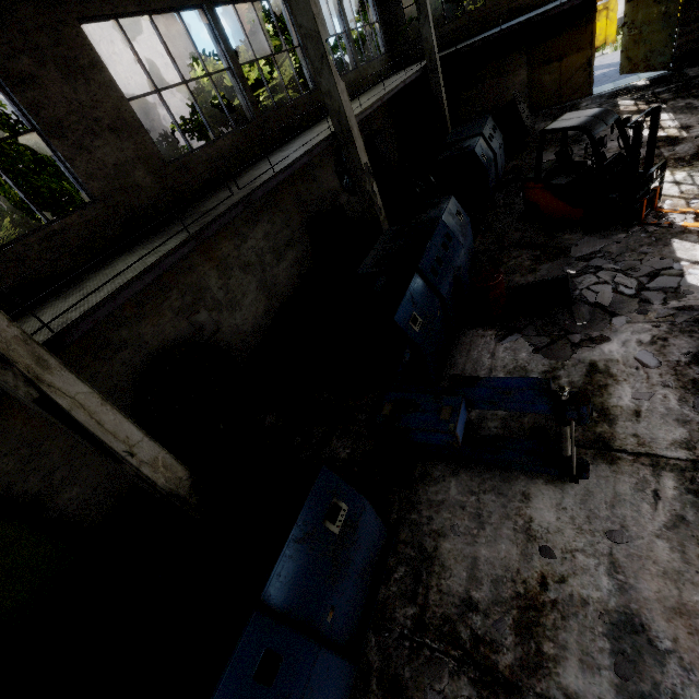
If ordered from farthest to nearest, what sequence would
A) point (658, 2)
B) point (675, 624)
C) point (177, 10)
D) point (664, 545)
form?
point (658, 2) → point (177, 10) → point (664, 545) → point (675, 624)

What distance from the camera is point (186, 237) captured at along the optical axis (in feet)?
18.8

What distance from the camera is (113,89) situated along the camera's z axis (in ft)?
23.1

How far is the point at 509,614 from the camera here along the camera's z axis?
395 cm

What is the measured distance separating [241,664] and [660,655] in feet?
12.8

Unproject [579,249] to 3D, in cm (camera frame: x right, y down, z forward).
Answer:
(551, -239, 838)

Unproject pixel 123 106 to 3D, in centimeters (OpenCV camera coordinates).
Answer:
(-466, -502, 722)

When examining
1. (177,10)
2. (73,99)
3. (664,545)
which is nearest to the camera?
(664,545)

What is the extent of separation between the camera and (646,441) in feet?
15.6

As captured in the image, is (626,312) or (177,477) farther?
(626,312)

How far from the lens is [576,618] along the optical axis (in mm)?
3727

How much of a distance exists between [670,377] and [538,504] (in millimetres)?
2913

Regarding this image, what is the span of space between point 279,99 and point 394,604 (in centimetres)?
2203

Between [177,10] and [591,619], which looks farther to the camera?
[177,10]

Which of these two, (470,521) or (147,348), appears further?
(147,348)

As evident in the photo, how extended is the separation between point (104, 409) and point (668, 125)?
17374 mm

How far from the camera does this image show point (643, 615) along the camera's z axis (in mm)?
3566

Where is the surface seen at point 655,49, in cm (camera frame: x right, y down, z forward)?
(1368, -1338, 1560)

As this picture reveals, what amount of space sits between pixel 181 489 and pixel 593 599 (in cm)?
530

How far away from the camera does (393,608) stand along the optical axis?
4379 mm

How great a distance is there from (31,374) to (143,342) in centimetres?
409

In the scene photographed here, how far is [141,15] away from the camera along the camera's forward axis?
7.59 metres

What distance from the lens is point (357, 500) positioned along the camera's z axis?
4.38m
